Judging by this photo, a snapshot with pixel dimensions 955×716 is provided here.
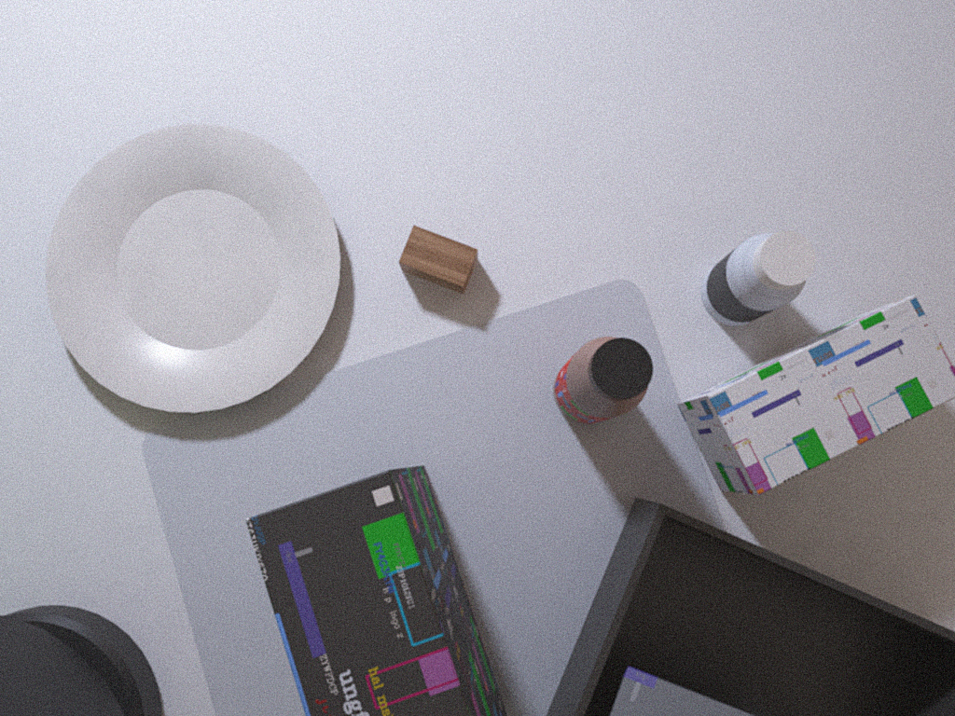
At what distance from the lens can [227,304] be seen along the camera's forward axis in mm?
560

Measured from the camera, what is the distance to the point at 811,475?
1.814 ft

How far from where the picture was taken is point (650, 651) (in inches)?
21.09

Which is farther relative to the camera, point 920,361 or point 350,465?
point 350,465

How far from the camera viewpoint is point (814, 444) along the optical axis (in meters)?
0.477

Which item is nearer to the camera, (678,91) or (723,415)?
(723,415)

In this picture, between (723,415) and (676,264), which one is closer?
(723,415)

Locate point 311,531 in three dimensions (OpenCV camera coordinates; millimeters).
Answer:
(-63, 66, 329)

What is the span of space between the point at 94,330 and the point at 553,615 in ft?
1.116

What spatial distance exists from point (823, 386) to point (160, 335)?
40.3cm

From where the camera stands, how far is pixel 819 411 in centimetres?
47.9

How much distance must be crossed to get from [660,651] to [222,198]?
0.401 metres

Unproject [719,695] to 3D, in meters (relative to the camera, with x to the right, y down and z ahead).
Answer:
(0.148, 0.207, 0.533)

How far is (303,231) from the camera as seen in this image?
558mm

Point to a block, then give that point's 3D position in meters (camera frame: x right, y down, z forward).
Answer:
(438,259), at (-0.024, -0.061, 0.543)

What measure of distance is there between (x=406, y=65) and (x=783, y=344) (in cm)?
31.1

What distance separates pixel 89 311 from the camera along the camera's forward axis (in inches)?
21.72

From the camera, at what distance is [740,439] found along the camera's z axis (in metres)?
0.477
